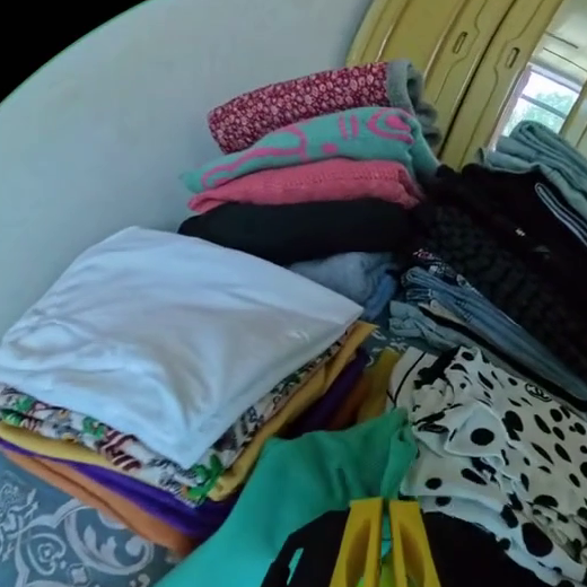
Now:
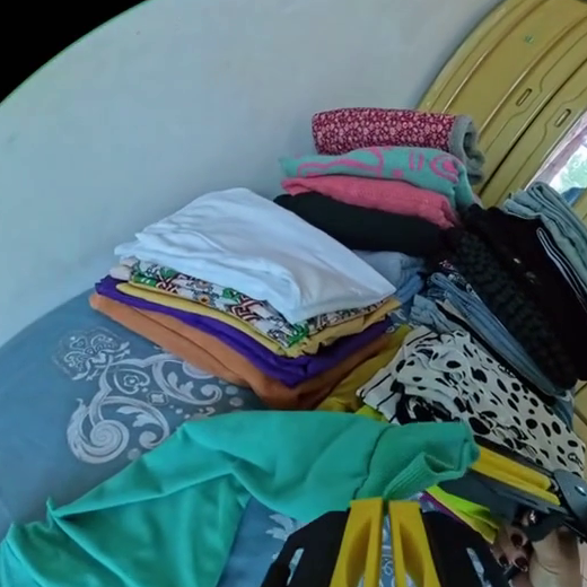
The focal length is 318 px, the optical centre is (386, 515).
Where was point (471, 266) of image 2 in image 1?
[458, 251]
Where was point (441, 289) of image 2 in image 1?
[424, 288]
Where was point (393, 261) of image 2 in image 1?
[351, 266]
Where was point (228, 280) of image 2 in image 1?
[84, 404]
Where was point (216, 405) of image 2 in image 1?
[149, 570]
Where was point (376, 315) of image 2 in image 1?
[343, 357]
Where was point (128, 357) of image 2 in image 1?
[37, 514]
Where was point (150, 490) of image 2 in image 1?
out of view
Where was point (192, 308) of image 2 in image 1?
[66, 453]
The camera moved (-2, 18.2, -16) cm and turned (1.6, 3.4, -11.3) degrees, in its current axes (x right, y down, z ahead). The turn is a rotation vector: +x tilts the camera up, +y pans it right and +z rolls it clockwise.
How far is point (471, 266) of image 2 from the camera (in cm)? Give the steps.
In image 1: (458, 251)
Lens distortion: too large to triangulate
Depth by eye ≈ 61.3 cm
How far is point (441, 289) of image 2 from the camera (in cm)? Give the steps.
In image 1: (424, 288)
Lens distortion: too large to triangulate
Depth by eye ≈ 68.8 cm
